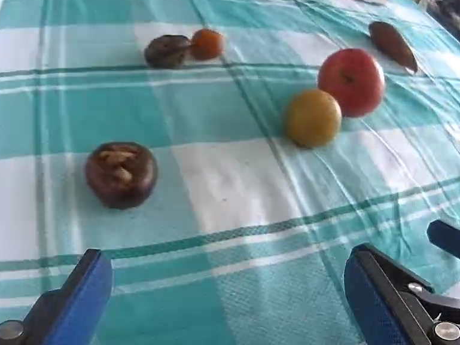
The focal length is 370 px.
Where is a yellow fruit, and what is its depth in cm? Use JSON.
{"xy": [314, 116], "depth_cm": 28.4}
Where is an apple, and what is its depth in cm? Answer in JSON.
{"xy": [351, 75], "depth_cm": 31.9}
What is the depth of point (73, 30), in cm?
33.2
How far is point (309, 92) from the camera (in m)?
0.290
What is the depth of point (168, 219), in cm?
22.9
